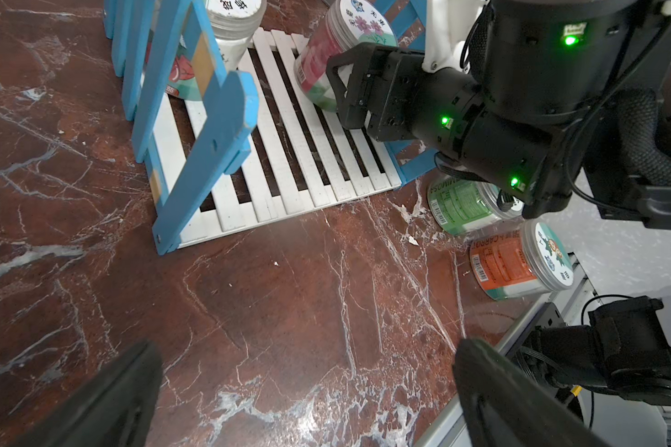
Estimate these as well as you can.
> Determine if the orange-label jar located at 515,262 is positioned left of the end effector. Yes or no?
No.
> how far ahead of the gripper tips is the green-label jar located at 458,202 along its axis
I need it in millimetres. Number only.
279
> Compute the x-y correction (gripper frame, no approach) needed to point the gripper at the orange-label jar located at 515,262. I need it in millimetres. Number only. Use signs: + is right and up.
+259, -167
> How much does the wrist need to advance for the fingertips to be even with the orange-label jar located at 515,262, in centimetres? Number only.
23.4
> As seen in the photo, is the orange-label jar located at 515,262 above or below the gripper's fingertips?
Above.
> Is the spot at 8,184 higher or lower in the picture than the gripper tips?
Higher.
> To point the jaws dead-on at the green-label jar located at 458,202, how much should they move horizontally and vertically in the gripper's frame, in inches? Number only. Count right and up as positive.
+7.7, -4.5
